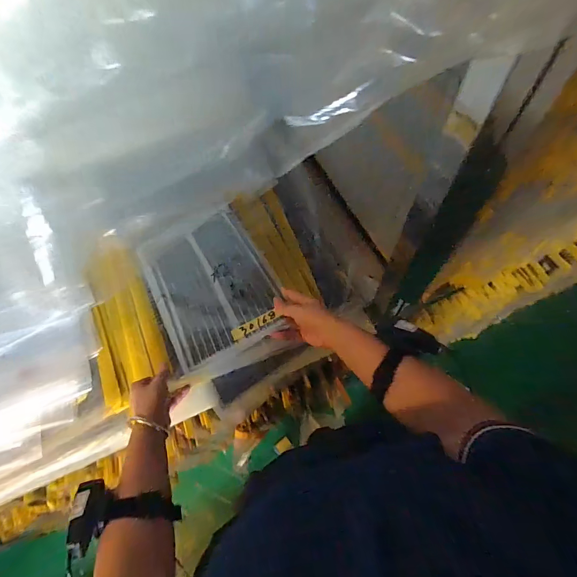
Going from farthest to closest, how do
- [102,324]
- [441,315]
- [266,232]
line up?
[441,315] > [266,232] > [102,324]

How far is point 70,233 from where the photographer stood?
29.37 inches

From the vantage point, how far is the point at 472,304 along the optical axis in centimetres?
95.2

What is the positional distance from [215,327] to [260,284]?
11.1 cm

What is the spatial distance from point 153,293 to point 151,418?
237mm

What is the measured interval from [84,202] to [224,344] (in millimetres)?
489

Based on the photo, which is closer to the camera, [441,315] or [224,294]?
[224,294]

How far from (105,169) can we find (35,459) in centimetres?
58.0

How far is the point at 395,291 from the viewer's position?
701mm

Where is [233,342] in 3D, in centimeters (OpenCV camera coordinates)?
(-8.8, 8.6, 54.9)

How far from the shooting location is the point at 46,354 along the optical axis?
0.662 m

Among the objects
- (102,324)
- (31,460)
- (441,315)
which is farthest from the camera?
(441,315)

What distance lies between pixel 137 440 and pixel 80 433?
0.743ft

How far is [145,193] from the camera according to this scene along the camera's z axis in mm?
797

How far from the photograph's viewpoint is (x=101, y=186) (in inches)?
30.12

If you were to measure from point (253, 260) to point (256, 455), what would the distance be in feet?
2.895

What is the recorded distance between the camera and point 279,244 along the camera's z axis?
2.529ft

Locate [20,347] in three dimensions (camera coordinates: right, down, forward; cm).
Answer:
(-51.8, 11.3, 66.4)

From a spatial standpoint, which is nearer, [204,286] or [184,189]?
[204,286]

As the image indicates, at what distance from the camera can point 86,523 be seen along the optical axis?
37.4 centimetres

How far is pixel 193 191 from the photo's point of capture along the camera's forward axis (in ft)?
2.714

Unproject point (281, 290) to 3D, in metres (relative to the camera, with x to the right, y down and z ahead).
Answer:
(-0.012, 0.004, 0.593)
